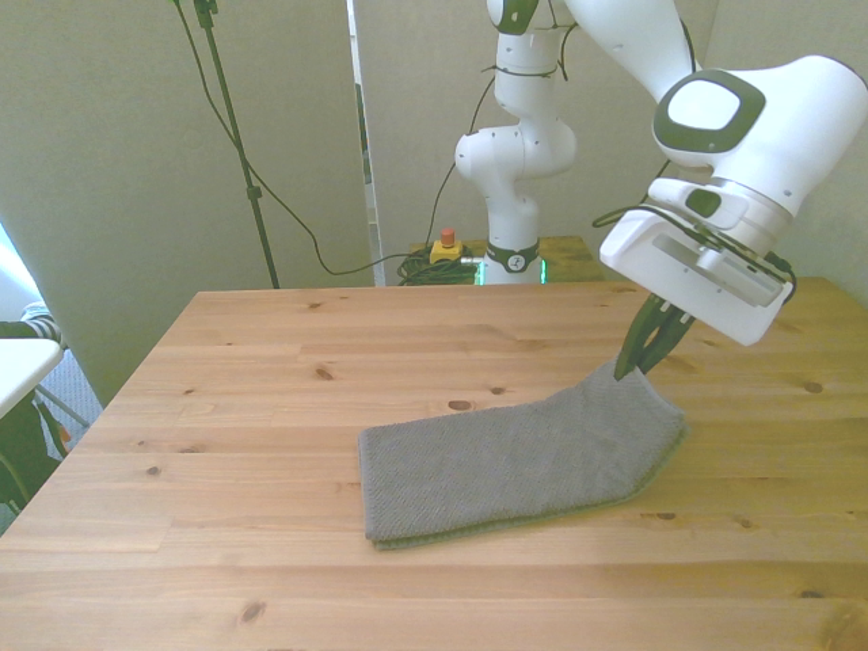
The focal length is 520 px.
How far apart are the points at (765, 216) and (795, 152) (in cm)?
5.9
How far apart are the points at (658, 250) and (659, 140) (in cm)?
13.2
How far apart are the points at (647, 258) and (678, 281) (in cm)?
4.3
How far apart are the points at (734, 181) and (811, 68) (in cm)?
11.1
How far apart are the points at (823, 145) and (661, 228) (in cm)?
14.9
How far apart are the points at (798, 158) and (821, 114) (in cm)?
3.9
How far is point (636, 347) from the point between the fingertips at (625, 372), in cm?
3.6
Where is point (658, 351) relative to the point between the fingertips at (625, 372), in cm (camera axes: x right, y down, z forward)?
2.8, -2.4, -1.9
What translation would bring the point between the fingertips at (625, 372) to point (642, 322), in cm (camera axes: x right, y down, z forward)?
1.0, -5.6, -2.1
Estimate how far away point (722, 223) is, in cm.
49.6
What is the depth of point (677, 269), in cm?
52.9
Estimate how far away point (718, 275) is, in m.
0.536
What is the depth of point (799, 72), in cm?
48.2
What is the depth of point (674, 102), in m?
0.542
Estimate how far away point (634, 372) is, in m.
0.577
